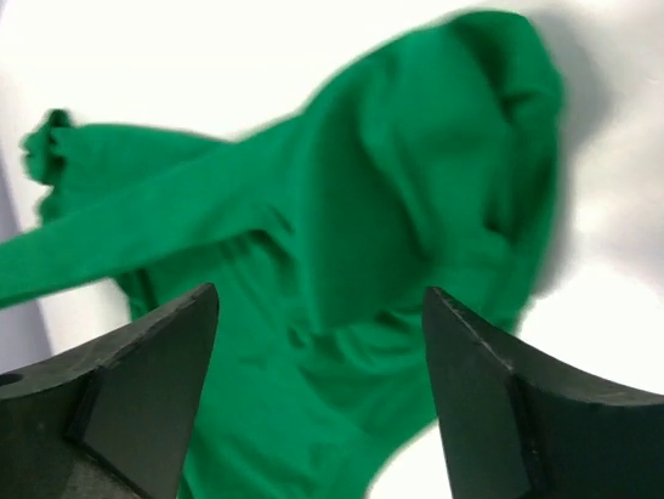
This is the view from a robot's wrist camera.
Input: Estimate the camera's range to the surface at x=132, y=259. I need it in centimeters. A rough figure will do. Spell it out.
Output: thirty-one centimetres
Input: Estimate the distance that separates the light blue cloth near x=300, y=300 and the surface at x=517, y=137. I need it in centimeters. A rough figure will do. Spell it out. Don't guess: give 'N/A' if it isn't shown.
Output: N/A
